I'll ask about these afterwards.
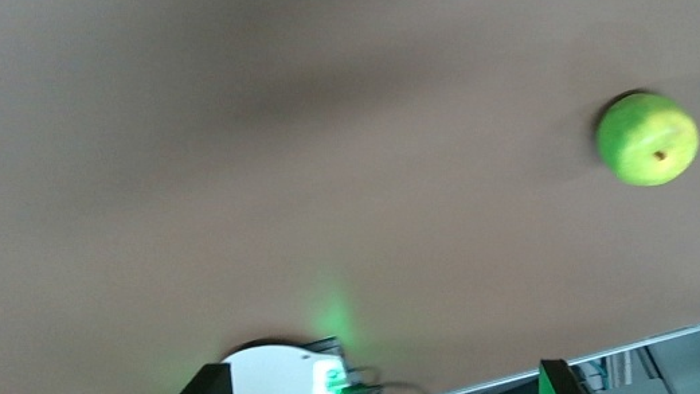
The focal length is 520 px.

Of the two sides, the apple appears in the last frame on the right.
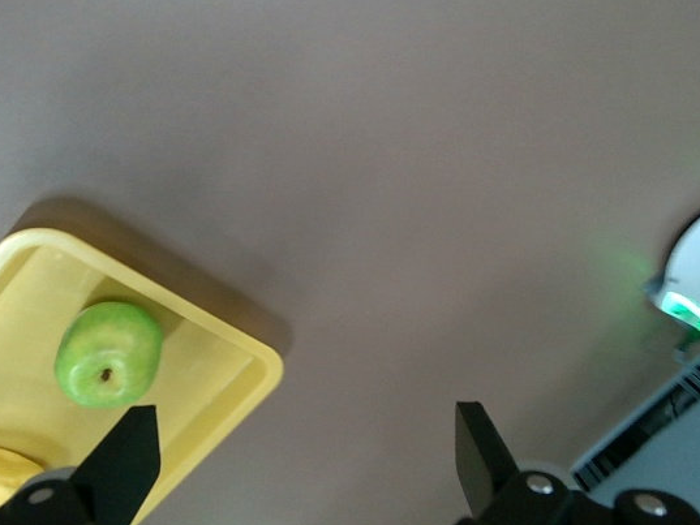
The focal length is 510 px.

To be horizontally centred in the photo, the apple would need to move right.
